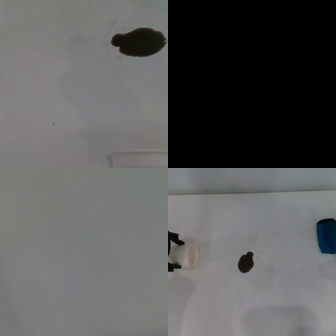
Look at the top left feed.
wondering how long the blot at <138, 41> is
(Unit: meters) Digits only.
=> 0.066
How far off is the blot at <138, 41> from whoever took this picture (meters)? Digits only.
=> 0.310
